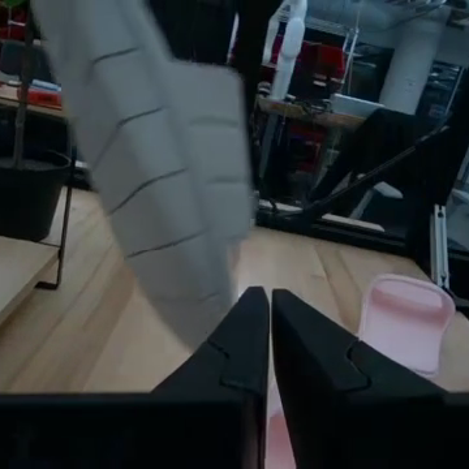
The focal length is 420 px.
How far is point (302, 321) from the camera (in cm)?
8.4
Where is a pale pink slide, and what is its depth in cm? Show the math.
Pixel: (408, 308)
Edges: (363, 311), (443, 333)
Span in pixels = sqrt((443 - 363)**2 + (333 - 311)**2) = 83 px
Physical span ~ 9.7 cm
Distance from the camera = focal length * physical span / span in pixels = 420 * 9.7 / 83 = 49.1 cm
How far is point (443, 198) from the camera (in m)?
0.756
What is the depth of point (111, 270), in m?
0.517
